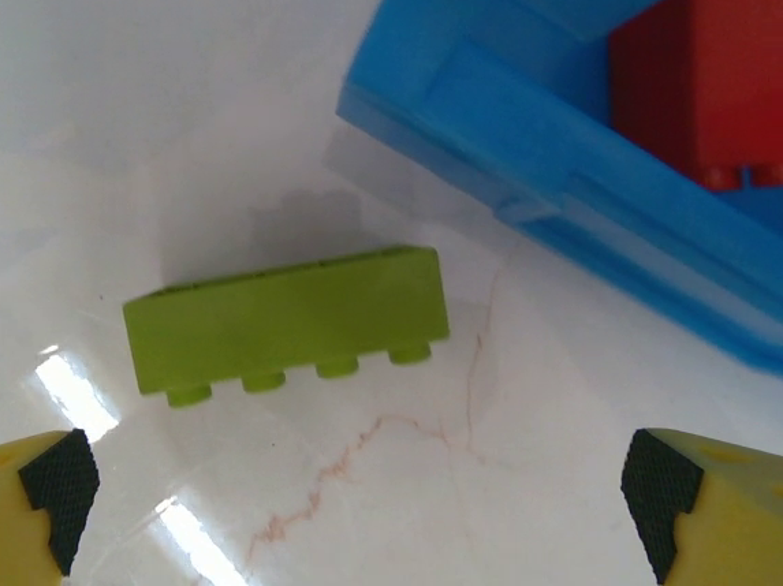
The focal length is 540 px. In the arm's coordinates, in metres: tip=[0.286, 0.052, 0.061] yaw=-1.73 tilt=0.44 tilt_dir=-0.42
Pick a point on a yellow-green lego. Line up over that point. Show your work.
Yellow-green lego: at (284, 323)
Spot straight below the gripper: (333, 388)
Offset right in the picture ≈ -0.012 m
Offset up in the picture ≈ 0.021 m
Picture right, in the arm's axes = (cos(yaw), sin(yaw)) = (cos(-1.73), sin(-1.73)) = (-0.159, -0.987)
Picture up, in the arm's axes = (-sin(yaw), cos(yaw)) = (0.987, -0.159)
Move = offset right × picture right + offset up × picture up = -0.012 × (-0.159, -0.987) + 0.021 × (0.987, -0.159) = (0.023, 0.009) m
Goal = tip + move = (0.286, 0.052) + (0.023, 0.009) = (0.309, 0.061) m
Distance to move = √(0.023² + 0.009²) = 0.025 m
Already lined up (within 0.02 m)? 0.025 ≥ 0.02, so no
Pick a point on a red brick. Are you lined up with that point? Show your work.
Red brick: at (707, 74)
Spot straight below the gripper: (333, 388)
Offset right in the picture ≈ 0.074 m
Offset up in the picture ≈ 0.071 m
Picture right, in the arm's axes = (cos(yaw), sin(yaw)) = (cos(-1.73), sin(-1.73)) = (-0.159, -0.987)
Picture up, in the arm's axes = (-sin(yaw), cos(yaw)) = (0.987, -0.159)
Move = offset right × picture right + offset up × picture up = 0.074 × (-0.159, -0.987) + 0.071 × (0.987, -0.159) = (0.058, -0.084) m
Goal = tip + move = (0.286, 0.052) + (0.058, -0.084) = (0.344, -0.032) m
Distance to move = √(0.058² + (-0.084)²) = 0.102 m
Lined up (within 0.02 m)? 0.102 ≥ 0.02, so no
